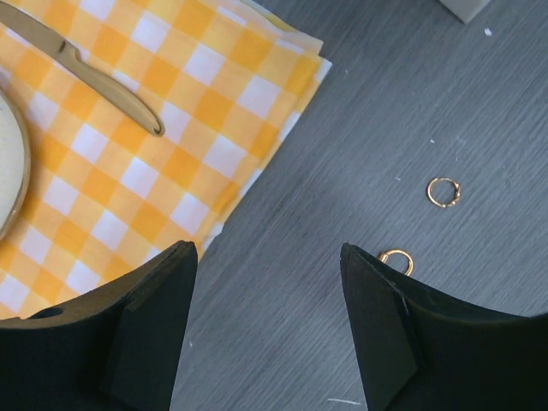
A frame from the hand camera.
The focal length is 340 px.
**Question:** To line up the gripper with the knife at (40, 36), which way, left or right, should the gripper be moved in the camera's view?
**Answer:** left

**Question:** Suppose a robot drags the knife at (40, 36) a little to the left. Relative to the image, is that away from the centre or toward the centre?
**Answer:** away from the centre

